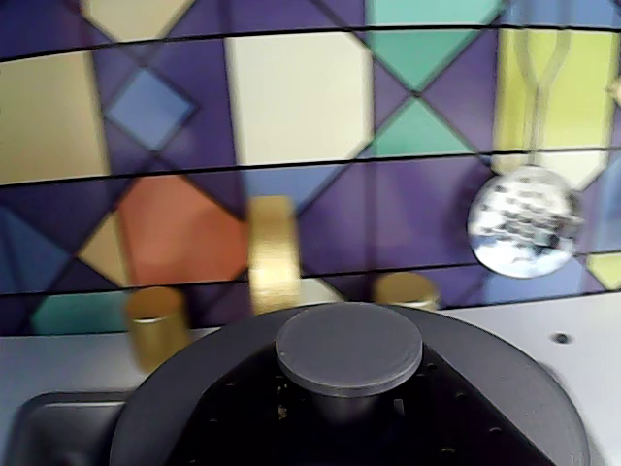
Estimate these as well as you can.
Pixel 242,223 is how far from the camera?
roughly 313 mm
